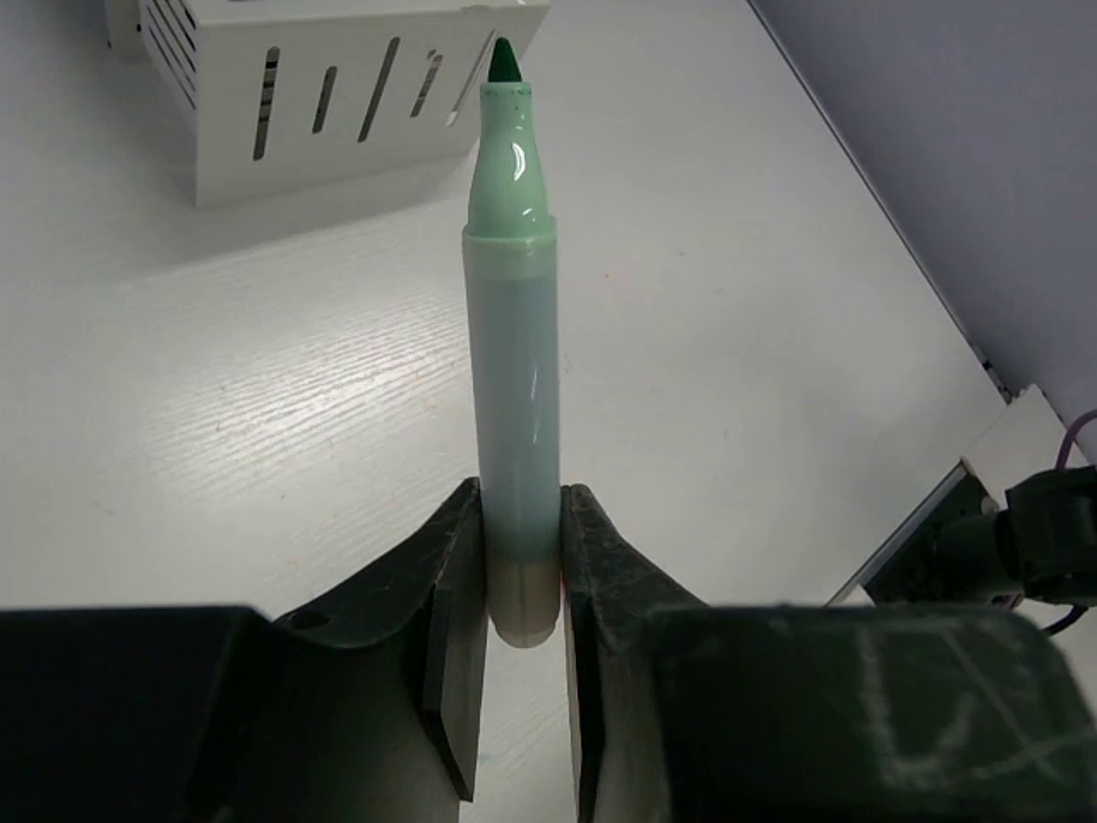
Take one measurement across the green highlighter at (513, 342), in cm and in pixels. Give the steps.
Physical size: about 1.3 cm
Edge pixels: (470, 343), (555, 342)
Size in pixels = sqrt((555 - 470)^2 + (343 - 342)^2) = 85 px
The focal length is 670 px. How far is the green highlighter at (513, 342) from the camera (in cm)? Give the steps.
Depth = focal length * physical size / size in pixels = 670 * 1.3 / 85 = 10.2 cm
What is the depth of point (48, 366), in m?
0.31
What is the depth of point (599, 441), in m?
0.44
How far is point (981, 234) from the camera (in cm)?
69.5
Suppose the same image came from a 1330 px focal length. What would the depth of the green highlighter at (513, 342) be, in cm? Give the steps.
Depth = focal length * physical size / size in pixels = 1330 * 1.3 / 85 = 20.3 cm
